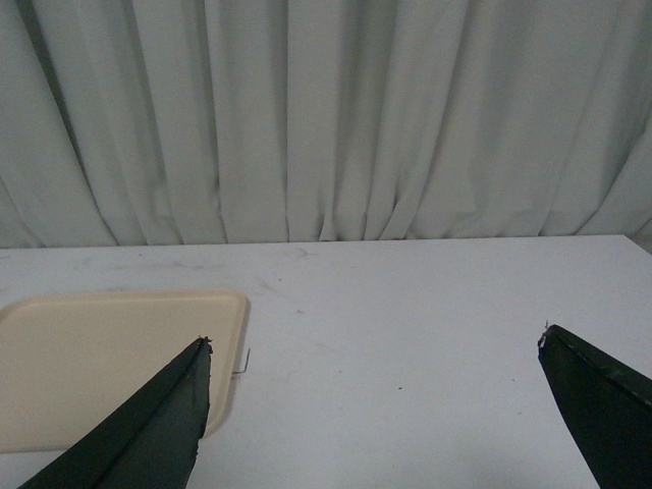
The spot at 471,230 vs the spot at 44,344: is the first one nearer the camera? Reply YES or NO.
Answer: NO
What distance separates the spot at 44,344 from the spot at 237,453, in centimeters? Use a full sentence.
Answer: Measured in 3D, the distance from the spot at 44,344 to the spot at 237,453 is 28.2 centimetres.
Does the spot at 237,453 or the spot at 77,315 sit farther from the camera? Use a full sentence.
Answer: Measured from the camera, the farther of the spot at 237,453 and the spot at 77,315 is the spot at 77,315.
Tell me how far into the scene the spot at 251,438 sits, measured from the camera. Measure in centimeters. Use a full sentence.
Answer: The distance between the lens and the spot at 251,438 is 37.0 centimetres.
